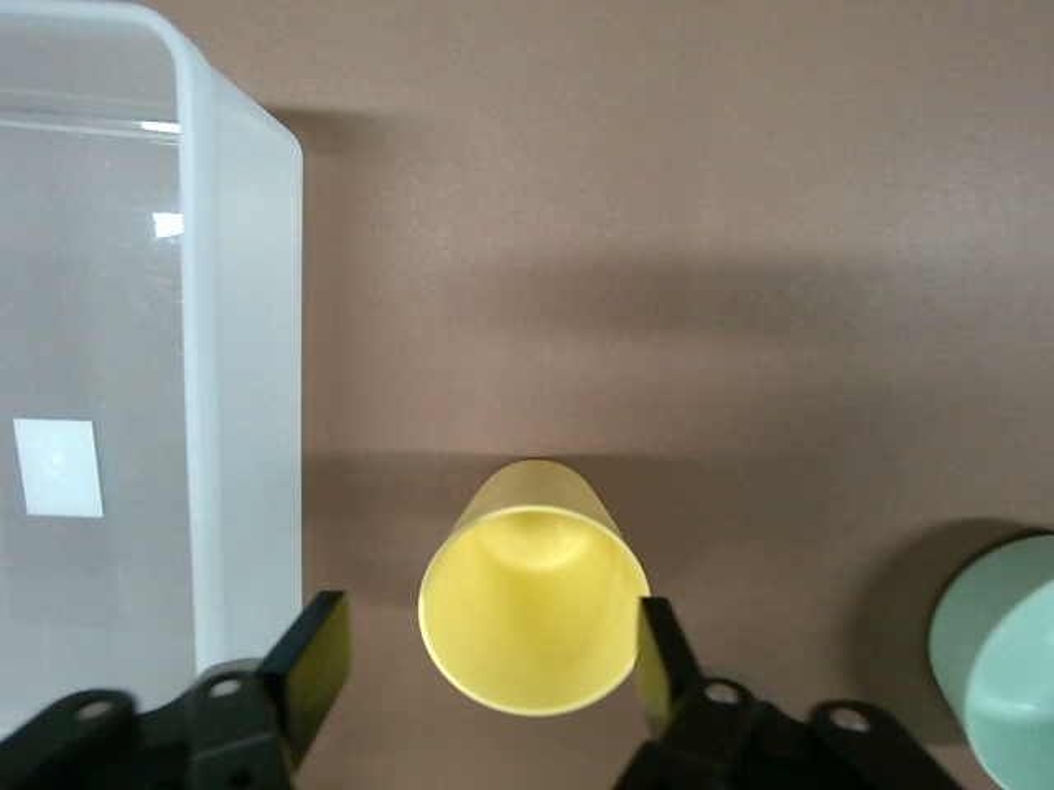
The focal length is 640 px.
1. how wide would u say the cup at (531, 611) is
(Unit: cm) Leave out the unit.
8.0
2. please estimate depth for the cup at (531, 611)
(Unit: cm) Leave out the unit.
27.3
